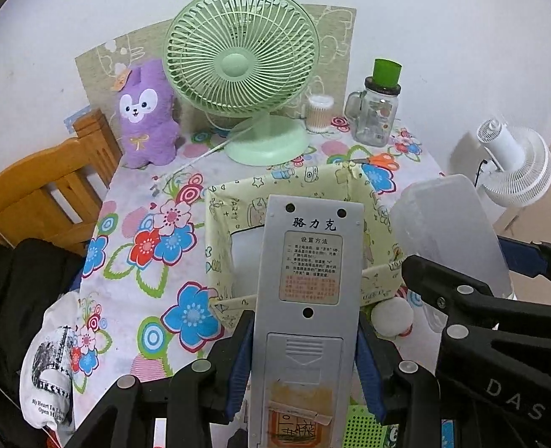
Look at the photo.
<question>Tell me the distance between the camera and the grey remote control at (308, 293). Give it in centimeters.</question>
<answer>roughly 10.2 cm</answer>
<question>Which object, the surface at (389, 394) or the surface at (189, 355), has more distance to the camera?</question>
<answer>the surface at (189, 355)</answer>
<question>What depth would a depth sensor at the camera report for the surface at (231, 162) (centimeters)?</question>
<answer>roughly 48.9 cm</answer>
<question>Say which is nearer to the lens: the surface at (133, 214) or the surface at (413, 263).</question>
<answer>the surface at (413, 263)</answer>
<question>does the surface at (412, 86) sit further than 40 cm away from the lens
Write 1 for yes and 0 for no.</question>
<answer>1</answer>
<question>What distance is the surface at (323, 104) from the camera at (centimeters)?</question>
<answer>roughly 49.1 cm</answer>
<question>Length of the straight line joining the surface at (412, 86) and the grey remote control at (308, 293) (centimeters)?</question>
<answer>roughly 67.5 cm</answer>
